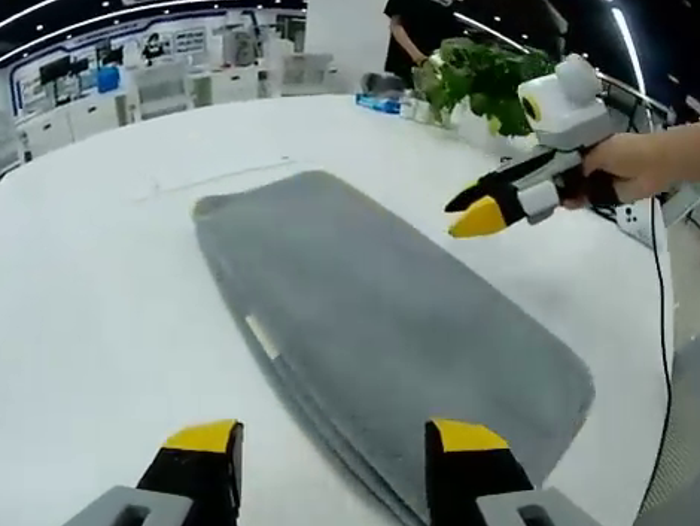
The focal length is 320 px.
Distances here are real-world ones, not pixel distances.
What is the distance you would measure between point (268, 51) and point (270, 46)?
6.2 cm

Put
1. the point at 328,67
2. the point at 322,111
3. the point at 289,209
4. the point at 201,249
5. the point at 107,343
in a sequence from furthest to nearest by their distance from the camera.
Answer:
the point at 328,67 > the point at 322,111 > the point at 289,209 > the point at 201,249 > the point at 107,343

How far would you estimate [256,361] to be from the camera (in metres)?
0.189

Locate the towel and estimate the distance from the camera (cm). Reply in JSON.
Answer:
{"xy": [386, 321], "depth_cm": 22.8}

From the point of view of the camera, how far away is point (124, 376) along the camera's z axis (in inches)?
6.29

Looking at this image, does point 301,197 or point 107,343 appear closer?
point 107,343

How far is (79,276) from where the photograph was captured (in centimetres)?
22.2

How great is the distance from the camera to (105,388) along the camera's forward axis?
0.489 ft

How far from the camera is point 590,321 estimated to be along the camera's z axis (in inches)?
9.99

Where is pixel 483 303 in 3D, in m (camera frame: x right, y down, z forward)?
(0.116, 0.034, 0.256)

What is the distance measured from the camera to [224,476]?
6.6 cm

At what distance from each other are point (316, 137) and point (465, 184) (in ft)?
0.953

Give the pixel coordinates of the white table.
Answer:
(45,336)

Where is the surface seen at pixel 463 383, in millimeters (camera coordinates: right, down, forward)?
(76, 80, 191)

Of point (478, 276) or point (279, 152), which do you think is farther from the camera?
point (279, 152)

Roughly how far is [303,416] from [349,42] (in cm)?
349.6

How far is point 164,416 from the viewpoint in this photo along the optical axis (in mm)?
146

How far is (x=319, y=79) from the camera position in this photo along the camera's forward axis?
2619 mm

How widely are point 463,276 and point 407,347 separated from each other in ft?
0.356
